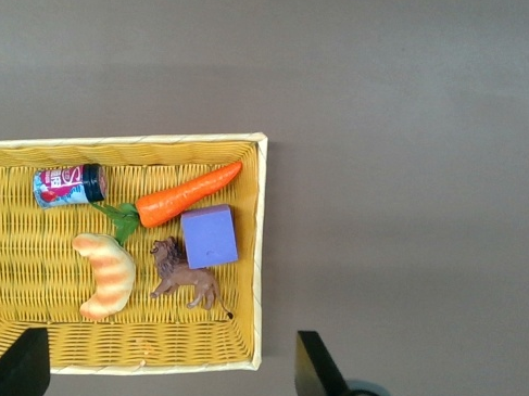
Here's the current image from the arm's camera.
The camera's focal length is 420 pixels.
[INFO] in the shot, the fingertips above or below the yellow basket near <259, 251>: below
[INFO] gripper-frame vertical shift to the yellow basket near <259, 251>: down 4.6cm
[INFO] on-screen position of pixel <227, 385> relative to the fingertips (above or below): below
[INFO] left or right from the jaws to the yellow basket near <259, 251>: right
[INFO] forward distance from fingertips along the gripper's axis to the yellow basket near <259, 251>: 29.9cm
